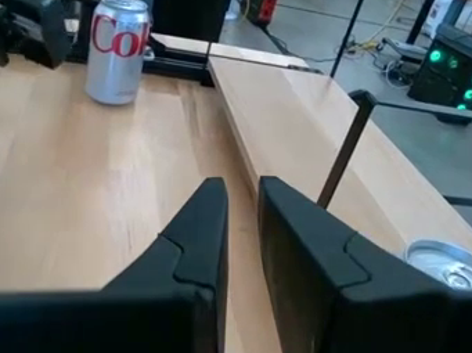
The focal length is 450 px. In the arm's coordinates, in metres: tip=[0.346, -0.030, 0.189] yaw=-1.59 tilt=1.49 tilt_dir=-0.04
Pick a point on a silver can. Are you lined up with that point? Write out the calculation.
Silver can: at (447, 263)
Where the gripper would land if lowered straight down: below the picture
Error right in the picture: about 0.135 m
Error up in the picture: about 0.085 m
Picture right, in the arm's axes = (cos(yaw), sin(yaw)) = (cos(-1.59), sin(-1.59)) = (-0.019, -1.000)
Picture up, in the arm's axes = (-sin(yaw), cos(yaw)) = (1.000, -0.019)
Move = error right * picture right + error up * picture up = 0.135 * (-0.019, -1.000) + 0.085 * (1.000, -0.019) = (0.082, -0.137) m
Goal = tip + move = (0.346, -0.030) + (0.082, -0.137) = (0.428, -0.167) m
Distance to move = sqrt(0.082^2 + (-0.137)^2) = 0.160 m
Lined up (within 0.02 m)? 0.160 >= 0.02, so no
